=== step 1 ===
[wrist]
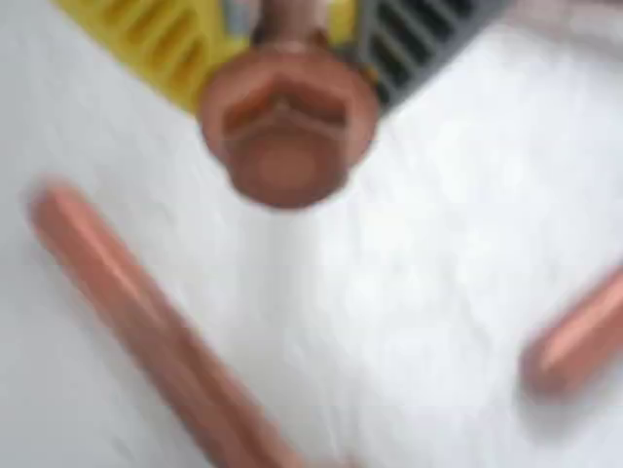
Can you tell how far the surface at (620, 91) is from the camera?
13.6 cm.

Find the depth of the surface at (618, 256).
16.8 cm.

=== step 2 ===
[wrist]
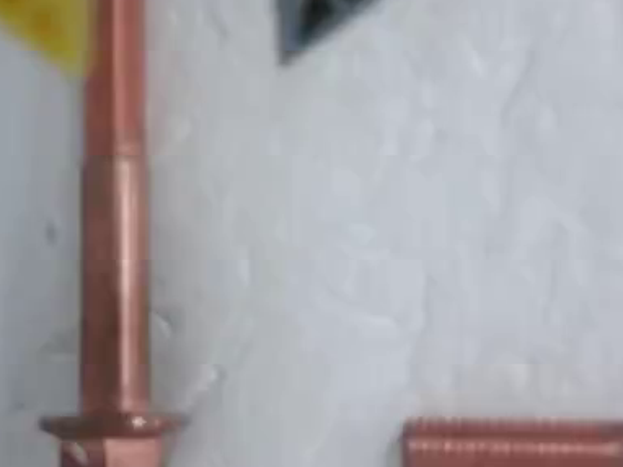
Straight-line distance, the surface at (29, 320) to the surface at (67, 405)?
2.5 cm.

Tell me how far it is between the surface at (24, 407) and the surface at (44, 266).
3.8 cm.

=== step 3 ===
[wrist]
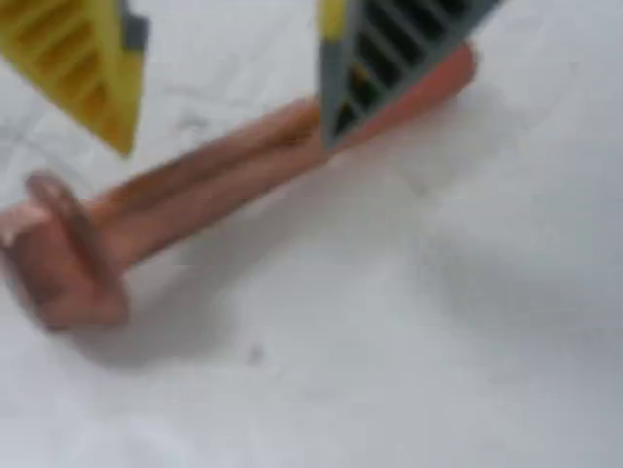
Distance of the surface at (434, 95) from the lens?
12.1 cm.

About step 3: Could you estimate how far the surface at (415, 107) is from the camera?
12.3 cm.

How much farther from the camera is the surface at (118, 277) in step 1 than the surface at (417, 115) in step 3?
2.6 cm.

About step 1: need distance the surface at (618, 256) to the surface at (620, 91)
6.6 cm.

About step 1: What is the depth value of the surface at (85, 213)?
14.9 cm.

